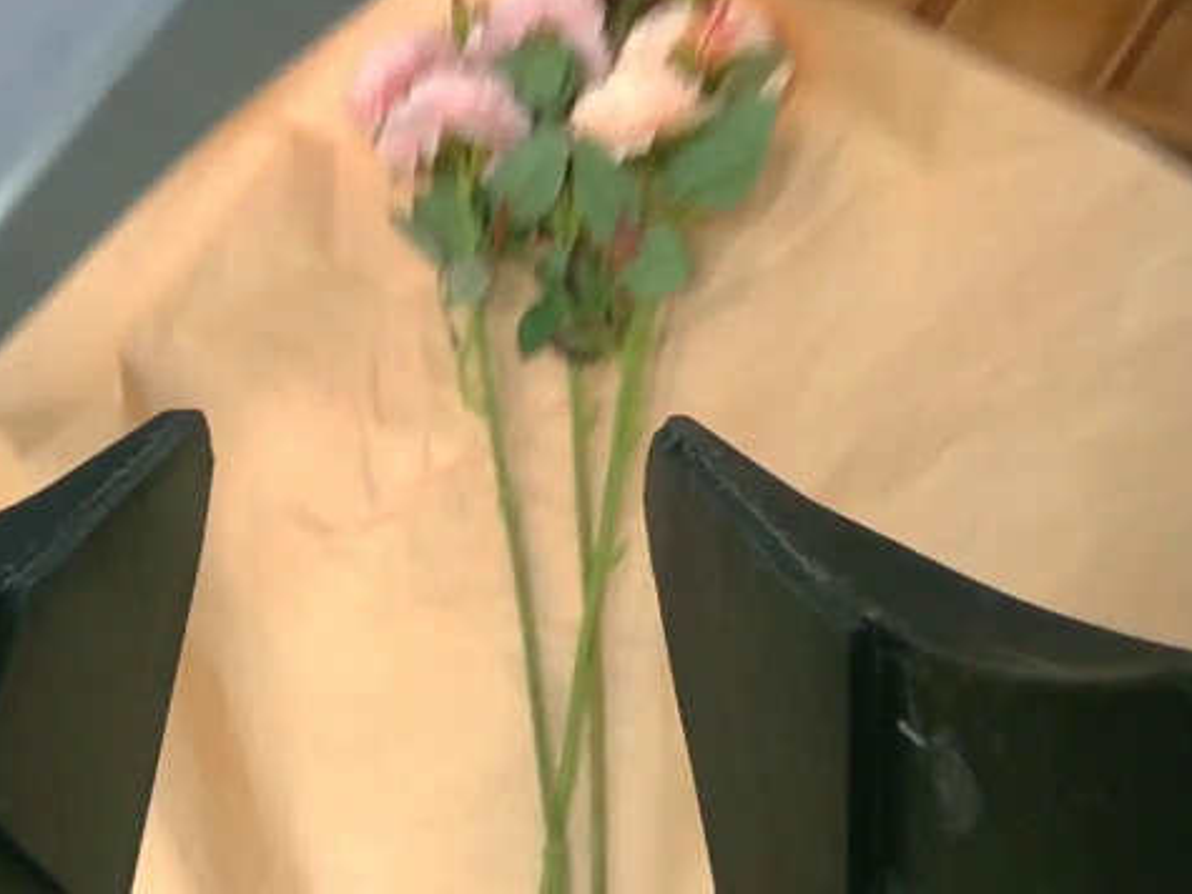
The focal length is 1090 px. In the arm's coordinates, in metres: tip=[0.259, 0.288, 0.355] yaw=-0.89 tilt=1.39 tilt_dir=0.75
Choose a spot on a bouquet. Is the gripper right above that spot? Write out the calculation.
Bouquet: at (568, 116)
Spot straight below the gripper: (741, 734)
Offset right in the image ~ -0.041 m
Offset up in the image ~ 0.284 m
Image right, in the arm's axes = (cos(yaw), sin(yaw)) = (cos(-0.89), sin(-0.89)) = (0.629, -0.777)
Image up, in the arm's axes = (-sin(yaw), cos(yaw)) = (0.777, 0.629)
Move = offset right * image right + offset up * image up = -0.041 * (0.629, -0.777) + 0.284 * (0.777, 0.629) = (0.195, 0.210) m
Target = tip + move = (0.259, 0.288) + (0.195, 0.210) = (0.454, 0.498) m
Length of the move = sqrt(0.195**2 + 0.210**2) = 0.287 m
Lined up (within 0.02 m)? 0.287 >= 0.02, so no
